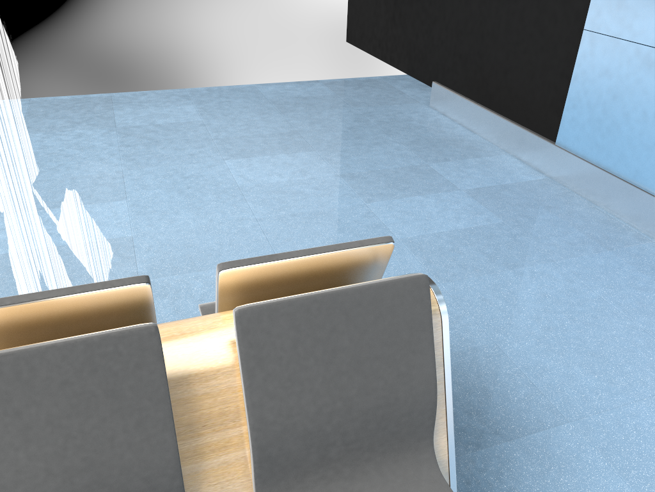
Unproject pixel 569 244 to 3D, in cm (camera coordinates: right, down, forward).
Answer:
(144, -1, 338)

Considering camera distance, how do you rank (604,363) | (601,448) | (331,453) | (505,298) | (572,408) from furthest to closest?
(505,298) > (604,363) > (572,408) > (601,448) > (331,453)

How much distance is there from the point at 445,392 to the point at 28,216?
1627 millimetres

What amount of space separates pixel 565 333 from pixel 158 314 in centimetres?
191

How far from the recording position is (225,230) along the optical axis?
3383 mm

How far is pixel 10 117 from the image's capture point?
1966 mm

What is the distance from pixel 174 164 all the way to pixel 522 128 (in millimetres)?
2690

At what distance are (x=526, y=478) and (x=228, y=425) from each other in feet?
3.80

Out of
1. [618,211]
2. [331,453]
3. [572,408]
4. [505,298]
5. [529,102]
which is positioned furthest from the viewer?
[529,102]

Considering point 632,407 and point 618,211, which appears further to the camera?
point 618,211

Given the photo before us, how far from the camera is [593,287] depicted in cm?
298

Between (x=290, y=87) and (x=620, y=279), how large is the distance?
13.5 feet

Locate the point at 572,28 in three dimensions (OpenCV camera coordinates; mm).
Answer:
(1855, -1647, 4301)

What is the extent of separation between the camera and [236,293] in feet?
4.95

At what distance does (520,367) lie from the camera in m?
2.44

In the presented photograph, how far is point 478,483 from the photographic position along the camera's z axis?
76.1 inches

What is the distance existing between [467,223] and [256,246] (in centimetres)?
133

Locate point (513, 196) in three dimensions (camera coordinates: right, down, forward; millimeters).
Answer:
(1292, -344, 3931)

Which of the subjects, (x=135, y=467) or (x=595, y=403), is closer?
(x=135, y=467)

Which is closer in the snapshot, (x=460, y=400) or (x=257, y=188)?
(x=460, y=400)

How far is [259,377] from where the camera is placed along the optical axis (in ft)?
4.25

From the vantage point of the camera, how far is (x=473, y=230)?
3.48 metres

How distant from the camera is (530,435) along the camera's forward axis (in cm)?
212
